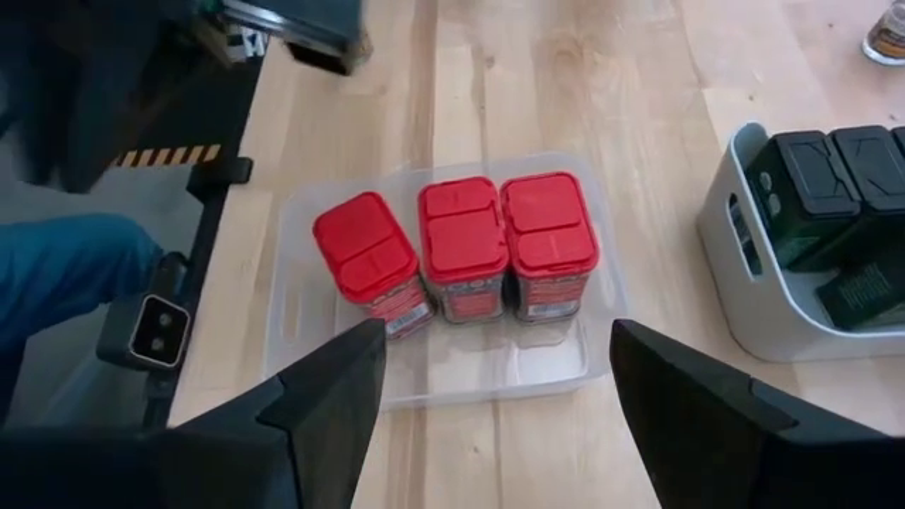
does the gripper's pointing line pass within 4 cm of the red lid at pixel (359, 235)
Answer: no
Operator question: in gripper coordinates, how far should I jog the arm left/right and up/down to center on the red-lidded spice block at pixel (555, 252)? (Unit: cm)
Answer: right: 4.2 cm, down: 2.9 cm
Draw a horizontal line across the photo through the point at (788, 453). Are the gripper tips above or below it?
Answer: above
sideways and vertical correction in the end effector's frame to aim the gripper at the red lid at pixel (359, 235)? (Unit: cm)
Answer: left: 6.7 cm, down: 2.6 cm
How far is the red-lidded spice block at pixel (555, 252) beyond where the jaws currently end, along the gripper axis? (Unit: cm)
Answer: 13.8 cm
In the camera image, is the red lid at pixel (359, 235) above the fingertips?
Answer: yes
